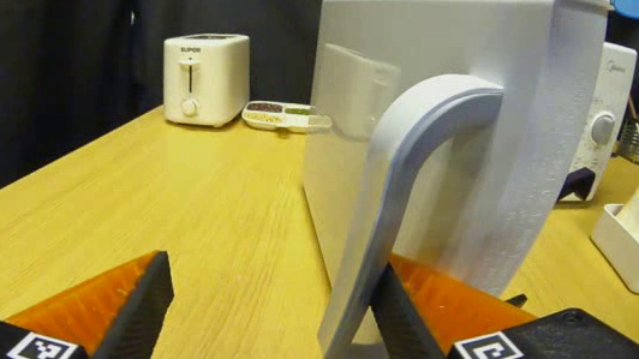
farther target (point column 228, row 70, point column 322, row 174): Point column 228, row 70.
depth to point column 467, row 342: 3 inches.
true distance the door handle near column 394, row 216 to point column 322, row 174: 8 inches.
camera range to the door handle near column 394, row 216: 5 inches.
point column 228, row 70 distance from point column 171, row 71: 4 inches.
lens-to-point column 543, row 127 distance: 4 inches.
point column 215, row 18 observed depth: 30 inches.
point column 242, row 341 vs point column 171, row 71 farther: Point column 171, row 71.
